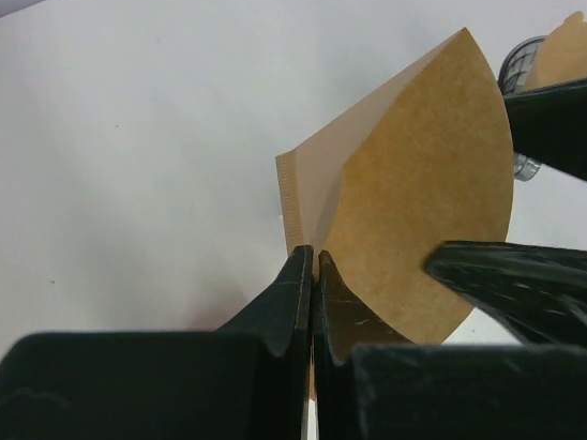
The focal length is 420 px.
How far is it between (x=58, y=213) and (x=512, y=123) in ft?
1.62

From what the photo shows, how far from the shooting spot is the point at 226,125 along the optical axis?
1.717ft

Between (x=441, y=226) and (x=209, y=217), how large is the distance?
39.6 centimetres

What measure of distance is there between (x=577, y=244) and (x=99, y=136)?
2.072 feet

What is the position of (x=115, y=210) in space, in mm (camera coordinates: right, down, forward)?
(-211, -12, 502)

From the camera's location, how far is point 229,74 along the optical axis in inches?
20.91

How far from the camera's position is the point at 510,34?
568mm

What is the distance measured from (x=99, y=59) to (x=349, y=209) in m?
0.51

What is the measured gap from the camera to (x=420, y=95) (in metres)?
0.13

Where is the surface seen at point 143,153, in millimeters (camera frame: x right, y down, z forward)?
(-183, -81, 512)

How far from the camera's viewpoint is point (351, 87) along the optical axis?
0.54m

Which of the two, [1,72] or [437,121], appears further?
[1,72]

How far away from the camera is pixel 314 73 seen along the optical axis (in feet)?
1.77

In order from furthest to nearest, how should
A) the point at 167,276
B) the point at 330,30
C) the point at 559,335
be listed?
the point at 330,30
the point at 167,276
the point at 559,335

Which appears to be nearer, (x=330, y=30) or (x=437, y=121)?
(x=437, y=121)

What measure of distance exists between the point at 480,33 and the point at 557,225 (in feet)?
0.93

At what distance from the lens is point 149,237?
50.2cm

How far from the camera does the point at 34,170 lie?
500 millimetres

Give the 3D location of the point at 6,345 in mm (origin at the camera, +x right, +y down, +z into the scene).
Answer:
(-319, 139, 477)

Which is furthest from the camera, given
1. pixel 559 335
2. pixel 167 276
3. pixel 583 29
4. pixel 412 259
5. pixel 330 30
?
pixel 330 30

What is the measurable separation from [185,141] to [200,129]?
0.02 meters

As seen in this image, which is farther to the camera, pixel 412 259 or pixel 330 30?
pixel 330 30

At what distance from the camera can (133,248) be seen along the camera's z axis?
1.637 ft
